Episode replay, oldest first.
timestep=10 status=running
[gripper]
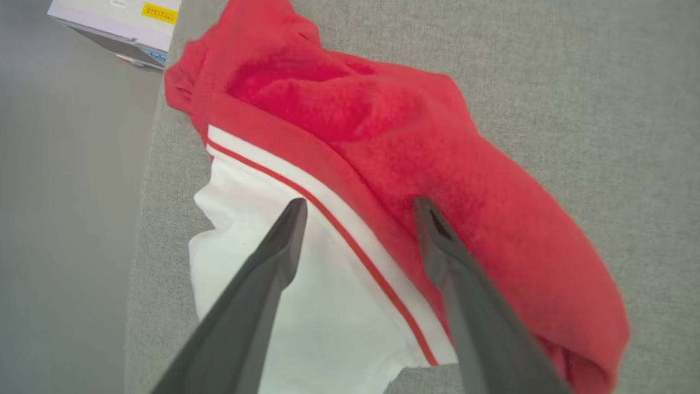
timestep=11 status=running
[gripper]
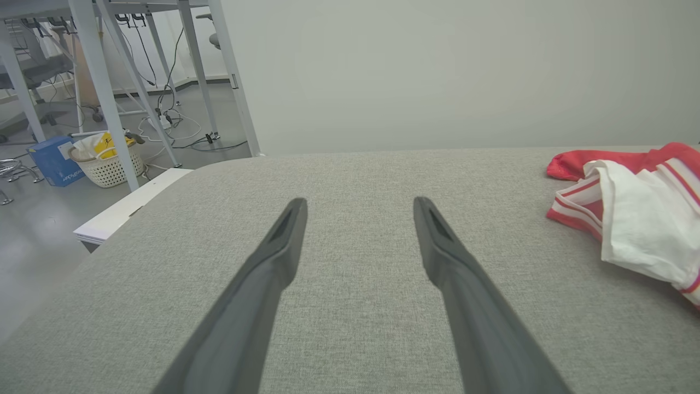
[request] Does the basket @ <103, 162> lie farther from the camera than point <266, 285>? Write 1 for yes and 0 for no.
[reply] 1
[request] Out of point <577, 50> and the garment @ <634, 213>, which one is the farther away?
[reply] Point <577, 50>
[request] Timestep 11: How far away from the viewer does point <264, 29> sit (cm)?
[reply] Approx. 57.5 cm
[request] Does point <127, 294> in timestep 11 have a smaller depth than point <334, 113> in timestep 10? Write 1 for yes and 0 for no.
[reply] 0
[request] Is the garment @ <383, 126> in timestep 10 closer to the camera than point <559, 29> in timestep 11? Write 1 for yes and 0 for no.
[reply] 1
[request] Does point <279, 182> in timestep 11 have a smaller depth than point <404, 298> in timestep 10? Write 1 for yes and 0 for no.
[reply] 0
